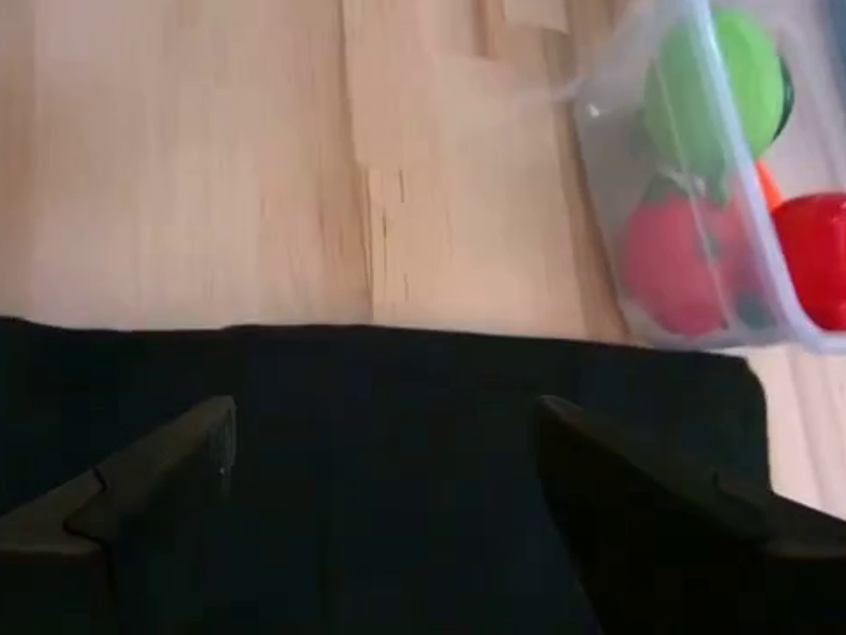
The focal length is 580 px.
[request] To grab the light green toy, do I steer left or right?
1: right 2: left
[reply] 1
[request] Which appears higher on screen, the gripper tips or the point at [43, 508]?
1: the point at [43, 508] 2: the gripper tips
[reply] 2
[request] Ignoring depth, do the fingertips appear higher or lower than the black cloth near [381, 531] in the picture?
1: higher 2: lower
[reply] 1
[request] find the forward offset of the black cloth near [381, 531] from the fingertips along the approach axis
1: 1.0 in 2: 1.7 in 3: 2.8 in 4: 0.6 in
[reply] 3
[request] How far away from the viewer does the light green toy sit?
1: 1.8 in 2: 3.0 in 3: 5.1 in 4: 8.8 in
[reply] 4
